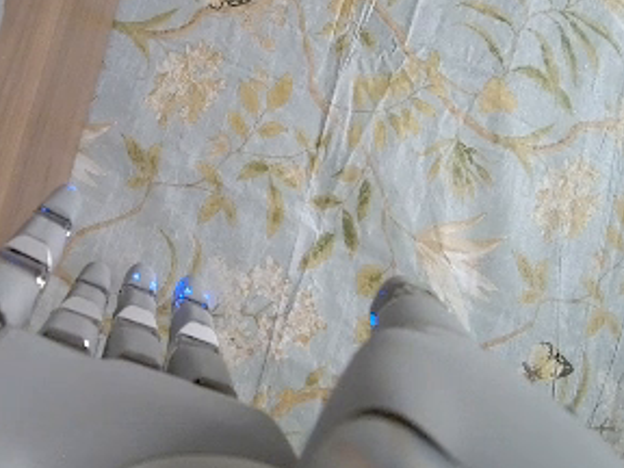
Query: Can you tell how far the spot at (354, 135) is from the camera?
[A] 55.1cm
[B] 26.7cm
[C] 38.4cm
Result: A
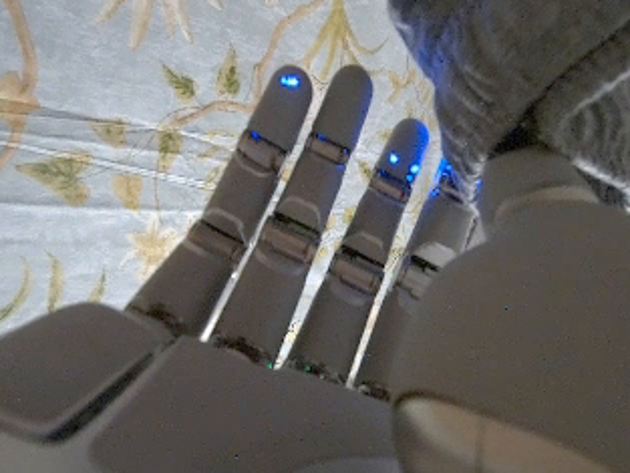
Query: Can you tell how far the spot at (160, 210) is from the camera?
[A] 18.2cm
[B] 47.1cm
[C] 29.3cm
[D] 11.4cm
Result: B
